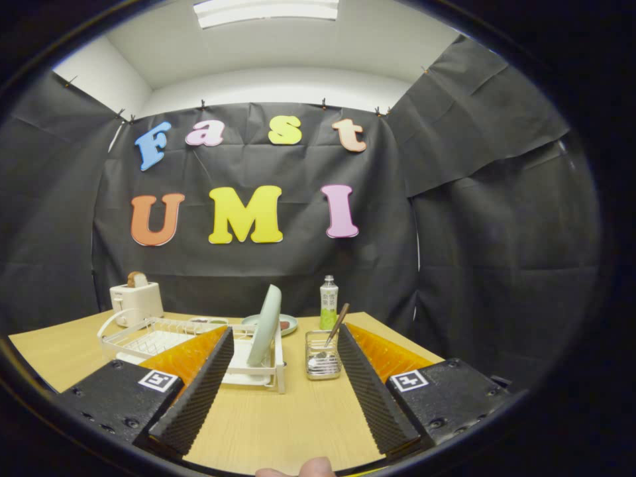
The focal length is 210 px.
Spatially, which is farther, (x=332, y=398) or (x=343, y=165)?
(x=343, y=165)

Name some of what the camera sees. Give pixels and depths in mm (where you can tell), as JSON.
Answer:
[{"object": "spoon", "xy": [336, 325]}, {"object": "plate", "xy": [265, 326]}, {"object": "basket", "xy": [321, 356], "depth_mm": 349}, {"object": "dish rack", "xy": [150, 339], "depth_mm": 372}]

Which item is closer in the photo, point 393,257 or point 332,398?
point 332,398

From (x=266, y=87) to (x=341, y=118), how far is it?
0.639 m

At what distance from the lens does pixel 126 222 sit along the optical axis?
740 mm

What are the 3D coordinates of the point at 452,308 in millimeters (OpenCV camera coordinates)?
(618, 344, 760)

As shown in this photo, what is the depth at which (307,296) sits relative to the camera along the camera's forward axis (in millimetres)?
933

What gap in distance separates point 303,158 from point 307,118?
355 millimetres

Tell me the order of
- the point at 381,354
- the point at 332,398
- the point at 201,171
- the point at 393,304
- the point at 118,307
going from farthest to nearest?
1. the point at 393,304
2. the point at 201,171
3. the point at 118,307
4. the point at 332,398
5. the point at 381,354

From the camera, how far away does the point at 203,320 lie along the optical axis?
63.9cm

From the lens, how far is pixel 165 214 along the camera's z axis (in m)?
0.820

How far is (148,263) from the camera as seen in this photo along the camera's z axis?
0.767 m

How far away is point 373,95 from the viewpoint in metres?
1.333

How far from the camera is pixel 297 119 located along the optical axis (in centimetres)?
107.1

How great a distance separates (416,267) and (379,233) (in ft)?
0.974

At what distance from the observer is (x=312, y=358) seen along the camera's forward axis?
0.344 metres

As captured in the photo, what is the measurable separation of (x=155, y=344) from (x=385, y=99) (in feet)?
7.134

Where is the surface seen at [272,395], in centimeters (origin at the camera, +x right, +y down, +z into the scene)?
(-6.5, 31.2, 26.2)
